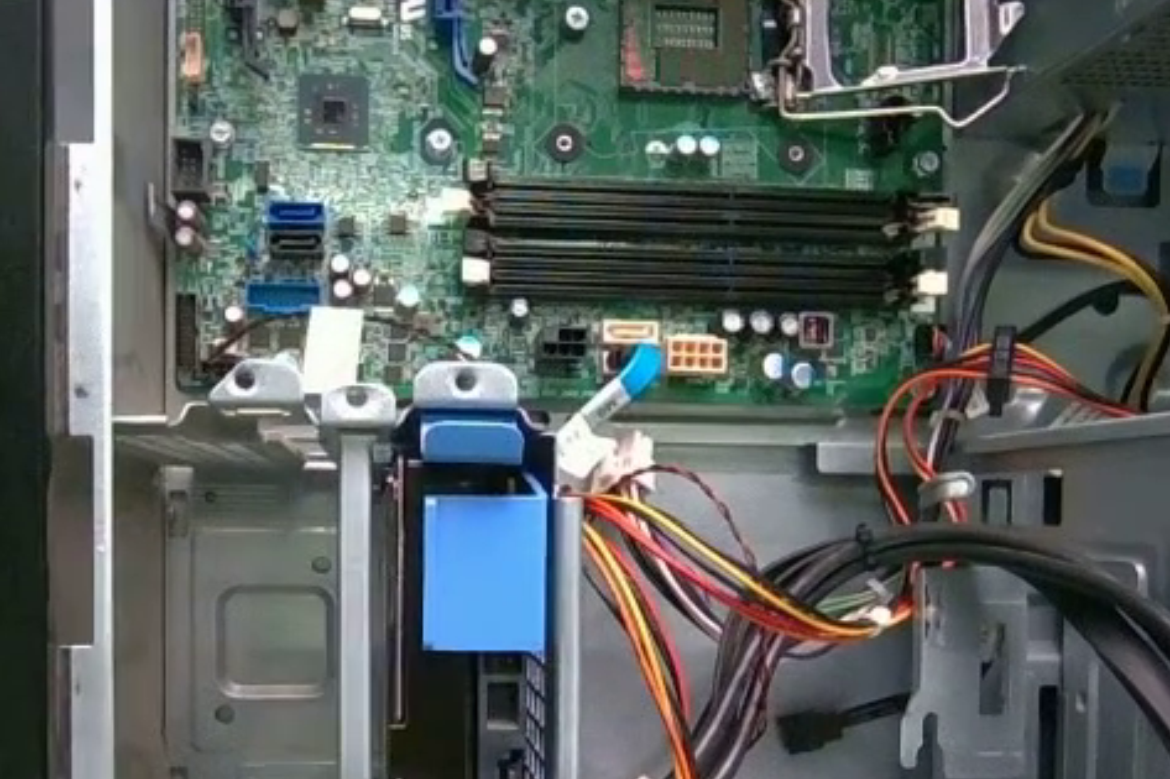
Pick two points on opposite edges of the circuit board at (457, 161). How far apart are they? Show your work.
Real span ≈ 24.4 cm
Endpoints: (175, 157), (941, 170)
Span in the image = √((941 − 175)² + (170 − 157)²) = 766 px
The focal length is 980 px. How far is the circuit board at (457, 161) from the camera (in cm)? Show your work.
Distance from the camera = focal length × real span / span in the image = 980 × 24.4 / 766 = 31.2 cm
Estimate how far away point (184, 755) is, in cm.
31.5
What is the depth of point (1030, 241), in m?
0.294
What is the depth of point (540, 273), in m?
0.302
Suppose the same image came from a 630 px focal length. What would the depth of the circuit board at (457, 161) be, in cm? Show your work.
Distance from the camera = focal length × real span / span in the image = 630 × 24.4 / 766 = 20.1 cm
